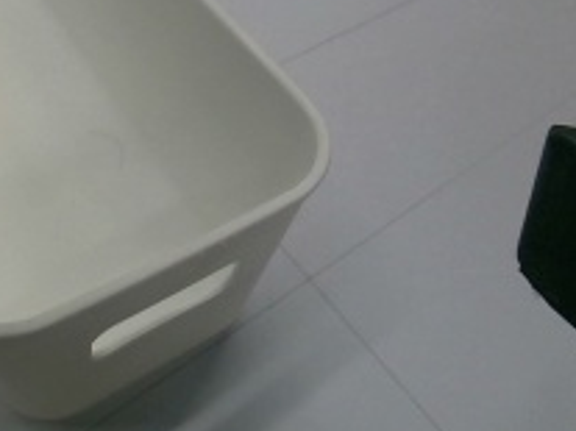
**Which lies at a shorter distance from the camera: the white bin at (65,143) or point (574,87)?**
Going with the white bin at (65,143).

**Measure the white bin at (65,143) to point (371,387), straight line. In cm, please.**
Roughly 15.0cm in a straight line.

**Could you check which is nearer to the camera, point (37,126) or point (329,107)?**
Point (37,126) is nearer.

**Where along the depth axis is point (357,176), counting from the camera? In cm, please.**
Estimated at 26.3cm.

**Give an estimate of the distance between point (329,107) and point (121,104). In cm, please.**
It comes to 9.5cm.

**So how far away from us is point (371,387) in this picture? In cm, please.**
It's 21.5cm away.

